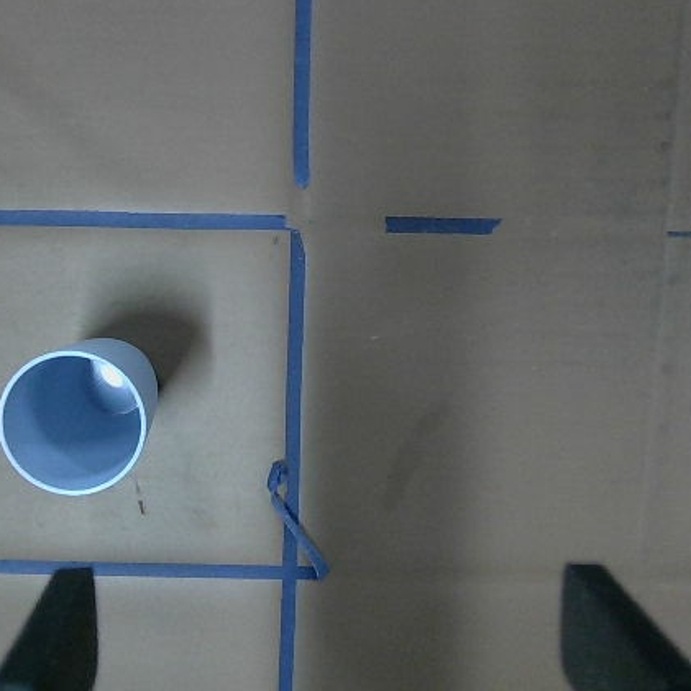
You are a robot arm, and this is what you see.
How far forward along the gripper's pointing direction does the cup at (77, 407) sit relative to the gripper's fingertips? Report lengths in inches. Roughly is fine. Around 13 in
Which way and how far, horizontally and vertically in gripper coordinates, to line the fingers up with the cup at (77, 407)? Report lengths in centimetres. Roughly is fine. Left by 14 cm, then down by 5 cm
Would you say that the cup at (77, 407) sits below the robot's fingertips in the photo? No
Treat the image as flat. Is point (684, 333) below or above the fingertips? Above
